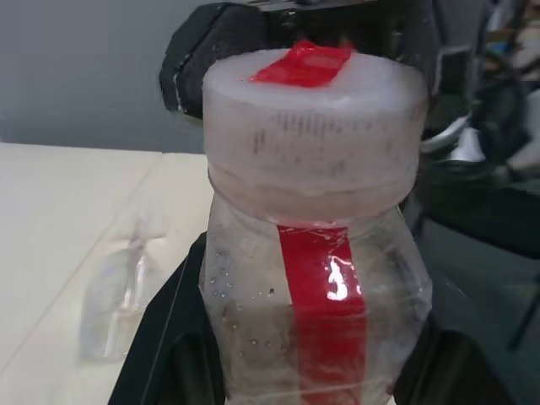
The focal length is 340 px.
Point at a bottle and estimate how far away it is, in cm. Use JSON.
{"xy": [315, 284], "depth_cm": 5.8}
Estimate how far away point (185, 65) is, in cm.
7.2
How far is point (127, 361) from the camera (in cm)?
5.6
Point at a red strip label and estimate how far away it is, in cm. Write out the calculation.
Position in the image: (329, 305)
Opposite edges: (295, 318), (365, 309)
Span in pixels = sqrt((365 - 295)^2 + (318 - 309)^2) = 71 px
Actual span ≈ 1.2 cm
Distance from the camera = focal length * actual span / span in pixels = 340 * 1.2 / 71 = 5.7 cm
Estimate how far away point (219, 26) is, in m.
0.079
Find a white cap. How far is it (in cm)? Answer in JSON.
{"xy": [326, 155], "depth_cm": 5.5}
